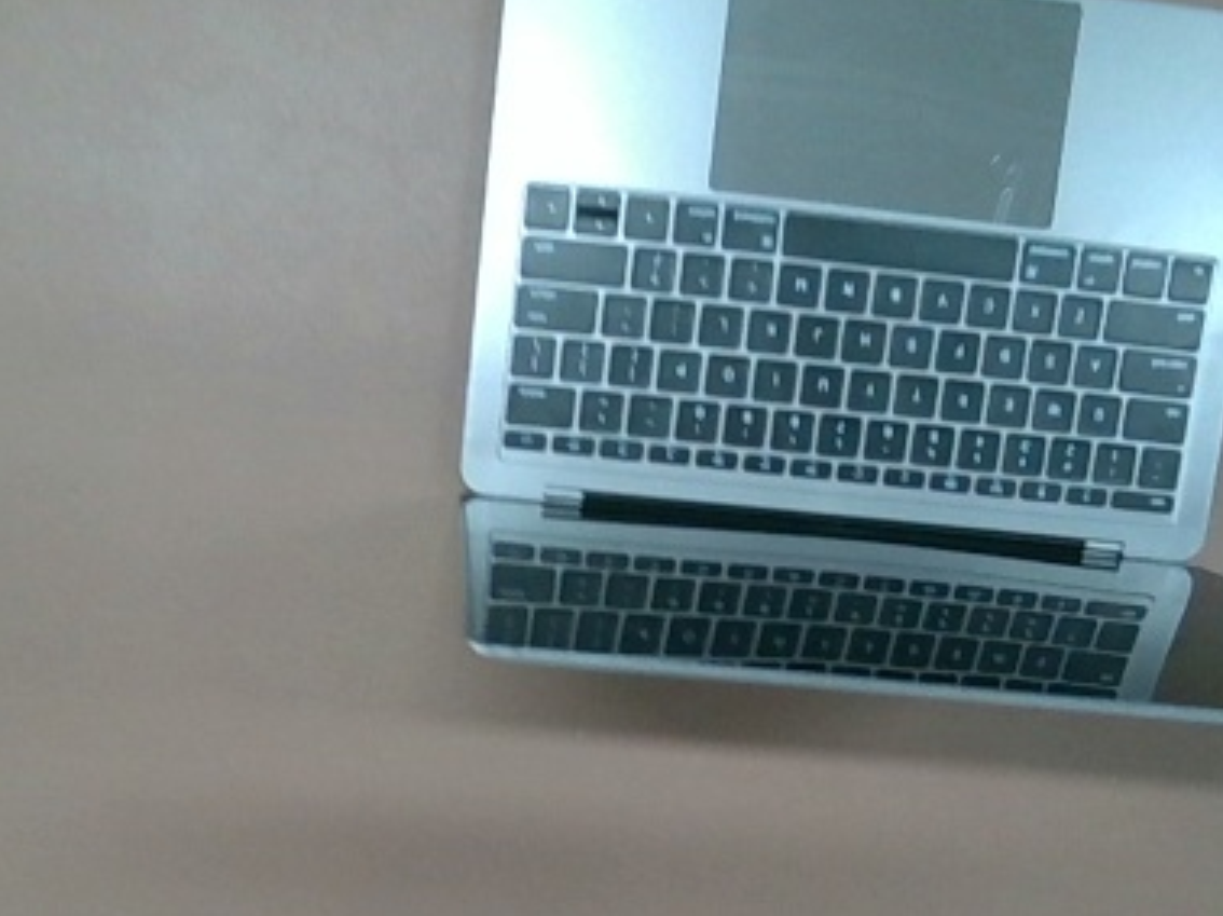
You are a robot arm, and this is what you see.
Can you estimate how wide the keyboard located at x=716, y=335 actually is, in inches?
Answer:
Roughly 3.9 in.
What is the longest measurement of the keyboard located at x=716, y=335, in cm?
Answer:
Roughly 27.2 cm.
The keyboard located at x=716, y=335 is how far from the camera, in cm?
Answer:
Roughly 48.3 cm.
